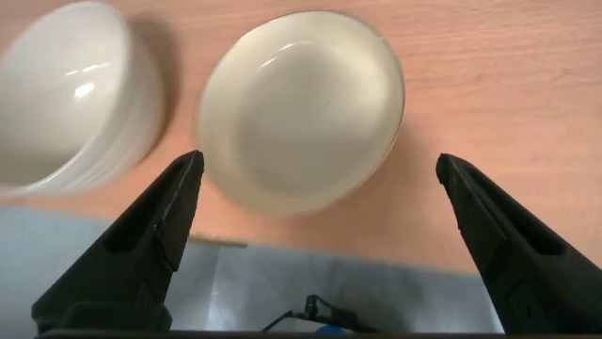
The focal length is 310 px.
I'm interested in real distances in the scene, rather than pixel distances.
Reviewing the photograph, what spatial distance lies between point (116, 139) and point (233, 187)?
8.3 cm

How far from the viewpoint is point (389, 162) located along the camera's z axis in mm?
194

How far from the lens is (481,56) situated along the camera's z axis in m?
0.200

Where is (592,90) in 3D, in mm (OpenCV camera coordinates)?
(168, -45, 173)

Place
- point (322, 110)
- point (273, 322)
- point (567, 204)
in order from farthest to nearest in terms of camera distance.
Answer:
point (273, 322) → point (322, 110) → point (567, 204)

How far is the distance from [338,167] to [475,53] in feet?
0.393

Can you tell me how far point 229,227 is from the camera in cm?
21.1

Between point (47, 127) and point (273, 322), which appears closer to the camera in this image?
point (47, 127)

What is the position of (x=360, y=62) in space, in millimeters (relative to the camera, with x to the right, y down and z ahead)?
(43, -74, 212)

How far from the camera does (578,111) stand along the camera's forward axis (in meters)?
0.171

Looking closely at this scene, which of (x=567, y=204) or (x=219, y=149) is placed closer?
(x=567, y=204)

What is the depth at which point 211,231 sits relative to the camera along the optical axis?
215 mm

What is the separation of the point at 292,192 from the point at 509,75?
0.158 m

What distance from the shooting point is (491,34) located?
203mm

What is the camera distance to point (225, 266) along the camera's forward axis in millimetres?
1016

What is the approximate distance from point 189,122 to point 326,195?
137 mm

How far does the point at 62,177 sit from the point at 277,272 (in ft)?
2.737

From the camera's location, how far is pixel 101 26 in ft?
0.781

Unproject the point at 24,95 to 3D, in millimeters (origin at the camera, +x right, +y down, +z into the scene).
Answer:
(-216, -58, 236)

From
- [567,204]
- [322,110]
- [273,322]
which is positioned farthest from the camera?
[273,322]

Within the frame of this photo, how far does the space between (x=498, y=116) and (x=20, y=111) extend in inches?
13.52

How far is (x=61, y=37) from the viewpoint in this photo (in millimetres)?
243

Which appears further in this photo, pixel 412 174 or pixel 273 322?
pixel 273 322
